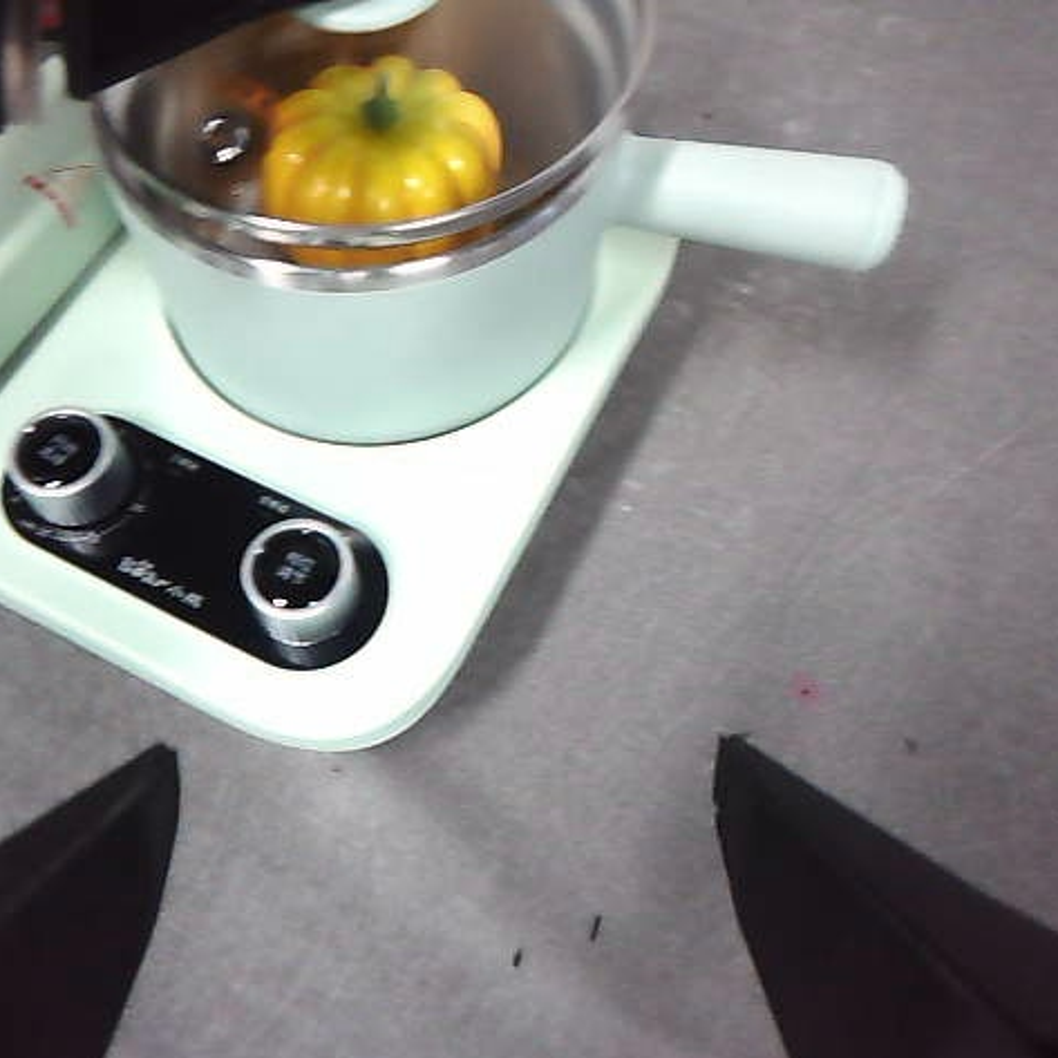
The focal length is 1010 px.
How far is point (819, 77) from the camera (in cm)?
47.4
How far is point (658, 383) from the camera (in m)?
0.404
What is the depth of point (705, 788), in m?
0.335
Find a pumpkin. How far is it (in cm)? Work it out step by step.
Location: (383, 144)
Endpoints: (271, 140), (502, 140)
Size in pixels = 502 - 271 = 231 px
Physical size ≈ 7.5 cm
Depth = focal length · physical size / size in pixels = 1010 · 7.5 / 231 = 32.8 cm
